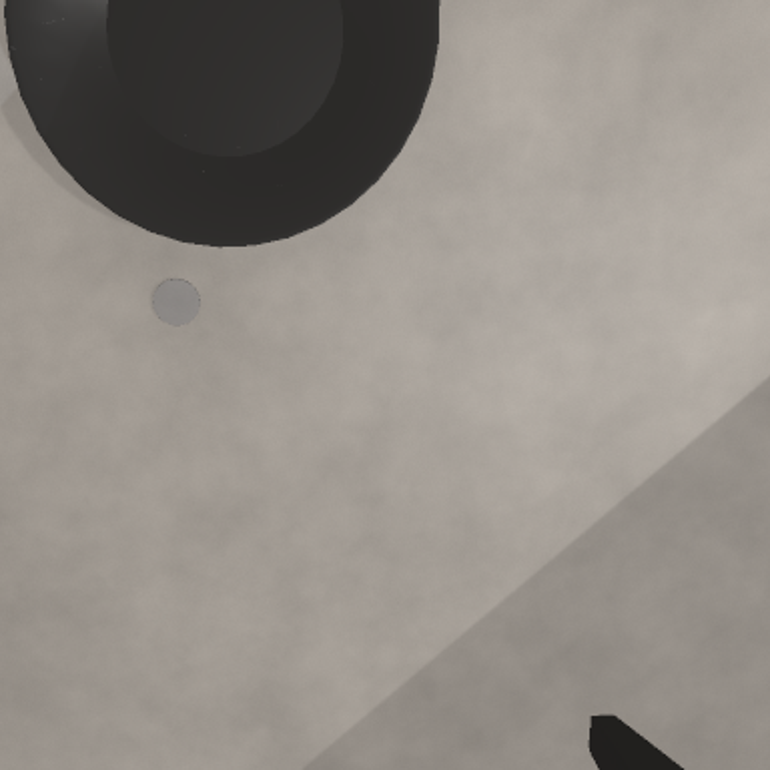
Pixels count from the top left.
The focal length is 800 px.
Operator: Align with the coin: left or right?
Robot: left
Operator: Along the tool's pointing axis, how far past the tip is the plate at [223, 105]? Answer in cm.
Robot: about 27.6 cm
Operator: Which way is the plate, left or right of the gripper jaws?
Robot: left
Operator: Check: the point at [67, 506] lies to the left of the end effector? (yes/no)
Robot: yes
Operator: sideways move needed to align with the point at [263, 269]? Answer in cm.
Robot: 0.4 cm to the left
Operator: depth of the coin
Answer in cm.
Robot: about 40.2 cm
